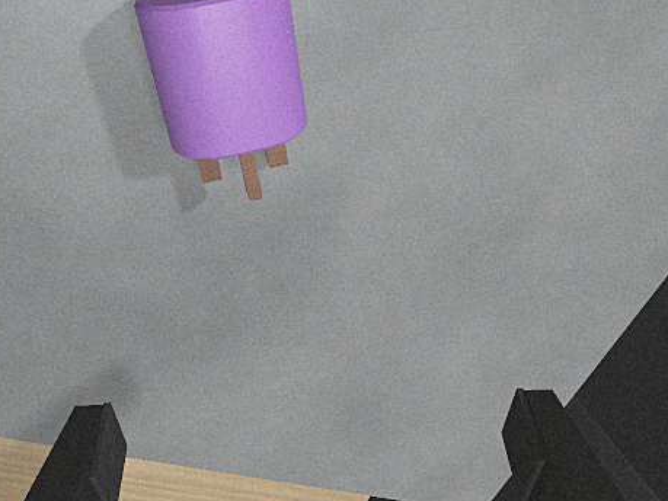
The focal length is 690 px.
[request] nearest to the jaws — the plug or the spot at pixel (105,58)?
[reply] It would be the plug.
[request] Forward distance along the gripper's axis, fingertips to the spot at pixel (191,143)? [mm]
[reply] 81mm from the fingertips.
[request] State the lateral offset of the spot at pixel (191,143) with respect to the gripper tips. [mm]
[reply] For the spot at pixel (191,143): 31mm to the left.
